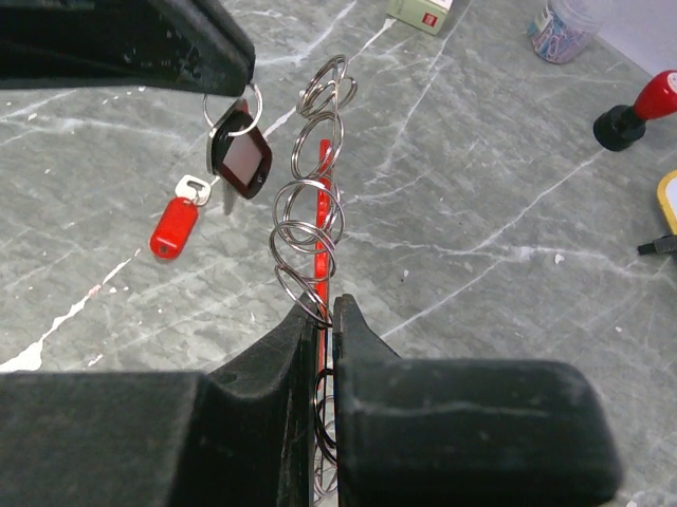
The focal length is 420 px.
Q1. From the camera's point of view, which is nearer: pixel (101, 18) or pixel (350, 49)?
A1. Pixel (101, 18)

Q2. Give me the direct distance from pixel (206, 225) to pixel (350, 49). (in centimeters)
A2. Roughly 21.5 centimetres

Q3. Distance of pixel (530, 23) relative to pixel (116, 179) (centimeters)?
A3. Roughly 43.3 centimetres

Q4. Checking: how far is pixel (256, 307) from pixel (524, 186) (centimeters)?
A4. Roughly 25.8 centimetres

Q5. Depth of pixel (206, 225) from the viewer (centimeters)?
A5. Roughly 31.4 centimetres

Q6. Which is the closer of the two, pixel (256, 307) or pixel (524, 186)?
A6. Pixel (256, 307)

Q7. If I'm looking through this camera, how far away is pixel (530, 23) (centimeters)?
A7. Roughly 43.8 centimetres

